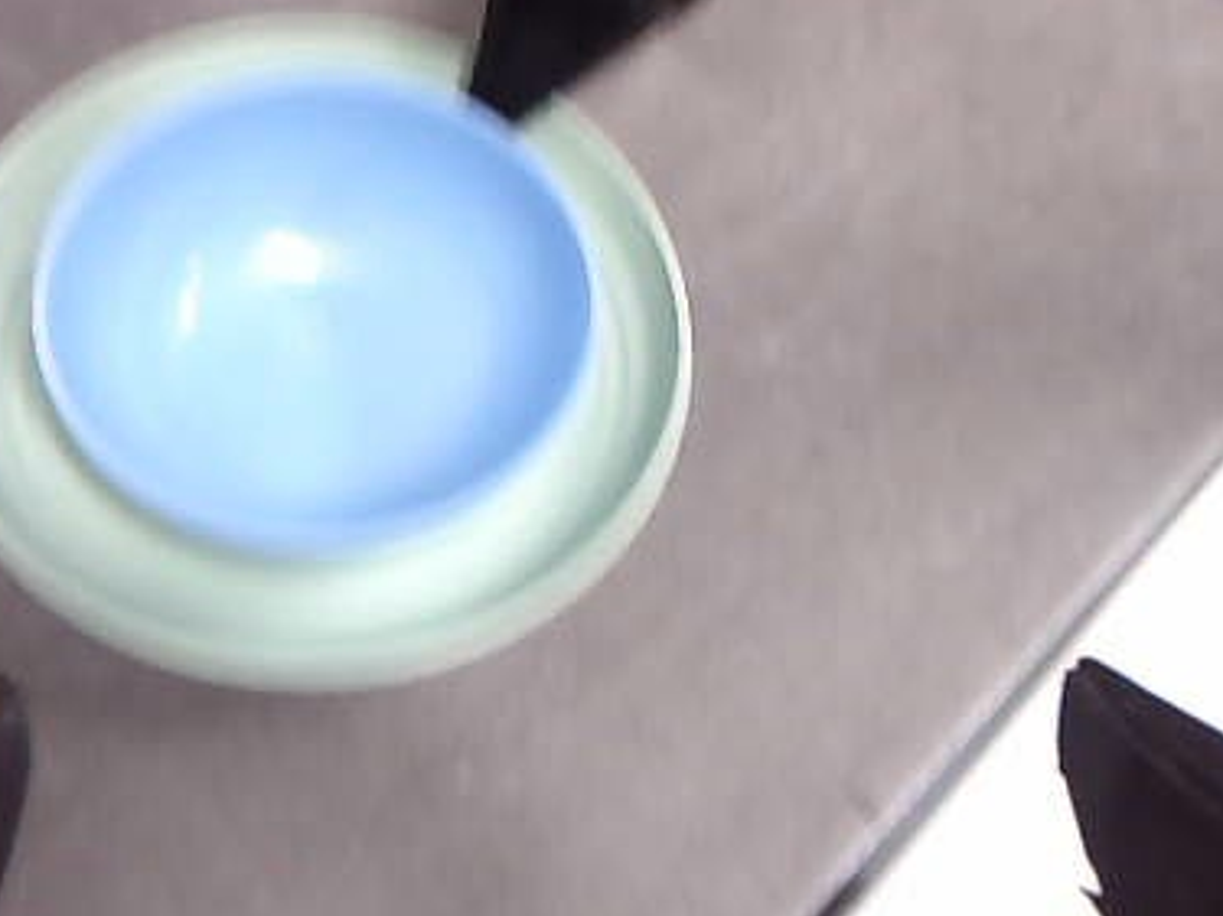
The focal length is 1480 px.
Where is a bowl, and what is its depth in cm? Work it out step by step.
Position in the image: (314, 304)
Edge pixels: (67, 433), (557, 188)
Span in pixels = √((557 − 67)² + (433 − 188)²) = 548 px
Physical span ≈ 14.6 cm
Depth = focal length × physical span ÷ span in pixels = 1480 × 14.6 ÷ 548 = 39.4 cm
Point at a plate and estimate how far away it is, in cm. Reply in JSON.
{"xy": [73, 552], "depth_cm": 37.1}
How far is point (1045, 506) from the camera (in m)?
0.432
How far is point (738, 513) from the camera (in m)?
0.418
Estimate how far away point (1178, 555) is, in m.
0.428
